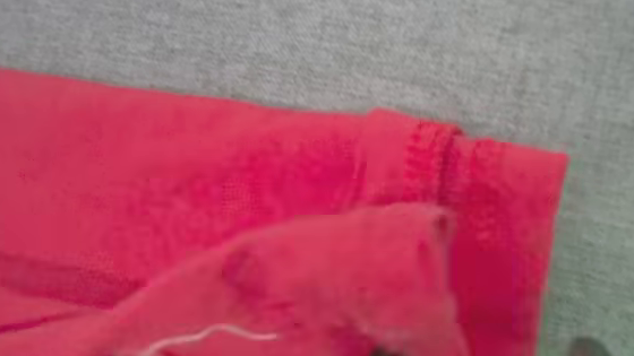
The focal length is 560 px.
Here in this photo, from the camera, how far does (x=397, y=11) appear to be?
0.14 metres

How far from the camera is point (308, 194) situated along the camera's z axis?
0.13 metres

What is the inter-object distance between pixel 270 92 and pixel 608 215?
84 mm

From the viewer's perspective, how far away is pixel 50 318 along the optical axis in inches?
5.66

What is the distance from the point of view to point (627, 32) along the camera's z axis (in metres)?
0.12

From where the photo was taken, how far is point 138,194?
5.61 inches

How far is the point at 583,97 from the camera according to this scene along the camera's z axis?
12.0cm

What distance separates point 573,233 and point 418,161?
1.46 inches

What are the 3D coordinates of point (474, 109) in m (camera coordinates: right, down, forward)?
(0.035, -0.016, 0.127)

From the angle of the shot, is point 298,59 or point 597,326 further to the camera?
point 298,59

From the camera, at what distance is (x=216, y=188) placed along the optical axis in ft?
0.45

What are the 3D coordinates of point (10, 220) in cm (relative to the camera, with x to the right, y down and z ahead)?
(-7.0, 1.1, 15.4)

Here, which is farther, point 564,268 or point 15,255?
point 15,255

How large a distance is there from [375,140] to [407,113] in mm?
14

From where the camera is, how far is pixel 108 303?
140 millimetres
